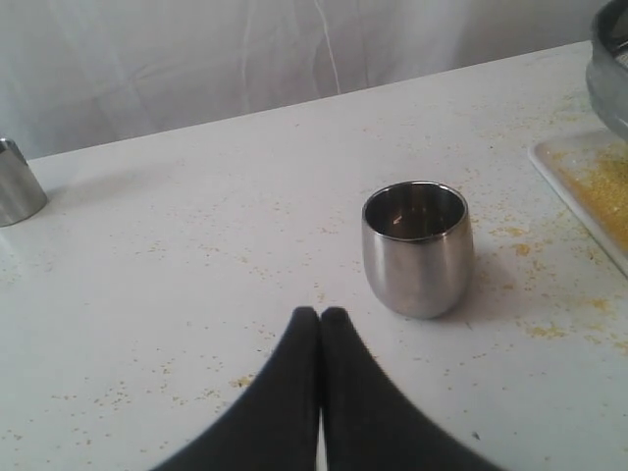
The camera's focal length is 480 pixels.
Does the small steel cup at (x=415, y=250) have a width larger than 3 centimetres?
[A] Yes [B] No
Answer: [A]
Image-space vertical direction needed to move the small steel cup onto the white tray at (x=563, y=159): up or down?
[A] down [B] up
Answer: [B]
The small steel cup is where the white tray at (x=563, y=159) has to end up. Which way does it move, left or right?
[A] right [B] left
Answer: [B]
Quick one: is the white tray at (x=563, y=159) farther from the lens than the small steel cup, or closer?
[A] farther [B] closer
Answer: [A]
